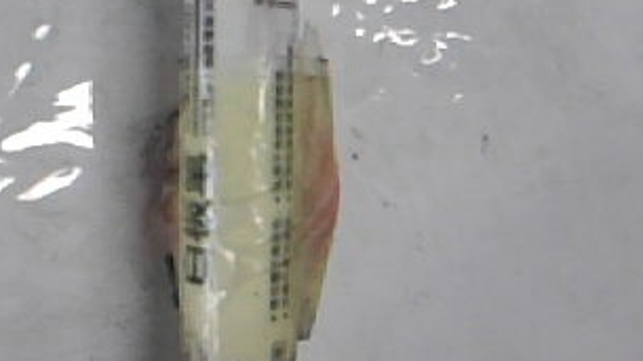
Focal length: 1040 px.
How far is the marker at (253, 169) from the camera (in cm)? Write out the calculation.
Actual size ≈ 1.7 cm
Edge pixels: (181, 169), (303, 170)
Size in the image = √((303 - 181)² + (170 - 169)²) = 122 px
Distance from the camera = focal length · actual size / size in the image = 1040 · 1.7 / 122 = 14.5 cm
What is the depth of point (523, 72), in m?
0.191
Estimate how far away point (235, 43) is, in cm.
13.8
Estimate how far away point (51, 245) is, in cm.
14.3
